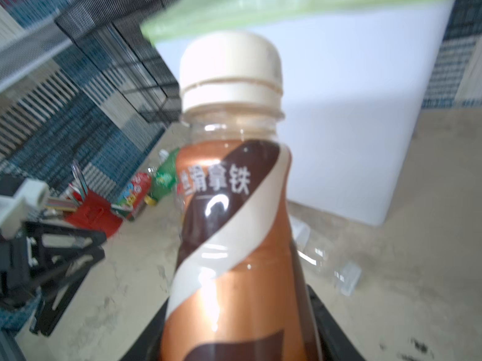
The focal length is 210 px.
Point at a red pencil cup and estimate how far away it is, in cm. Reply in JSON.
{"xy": [92, 216], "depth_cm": 51.5}
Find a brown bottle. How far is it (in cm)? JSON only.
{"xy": [222, 311], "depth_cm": 5.8}
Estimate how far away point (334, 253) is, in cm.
33.3
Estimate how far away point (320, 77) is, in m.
0.181
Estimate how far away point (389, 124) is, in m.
0.184
